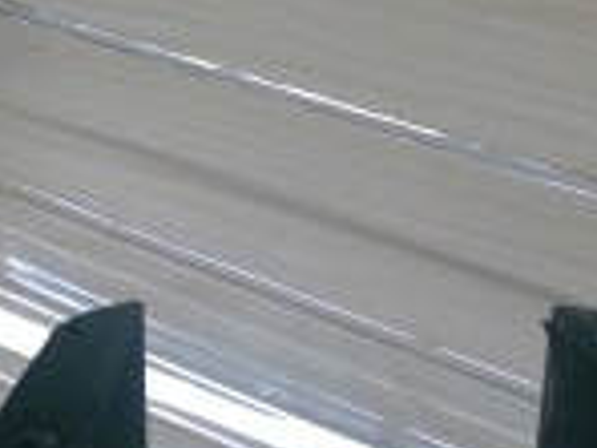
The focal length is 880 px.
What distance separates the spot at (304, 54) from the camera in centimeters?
The spot at (304, 54) sits about 32.3 cm away.

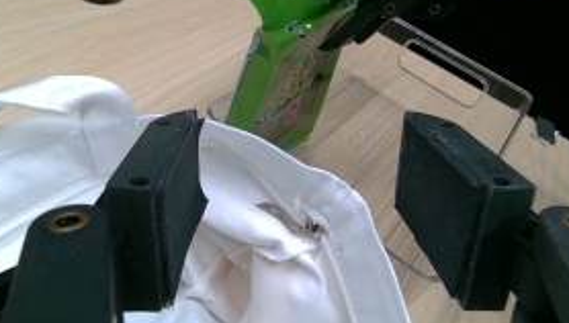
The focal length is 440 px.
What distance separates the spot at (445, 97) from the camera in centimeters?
The spot at (445, 97) sits about 48.4 cm away.

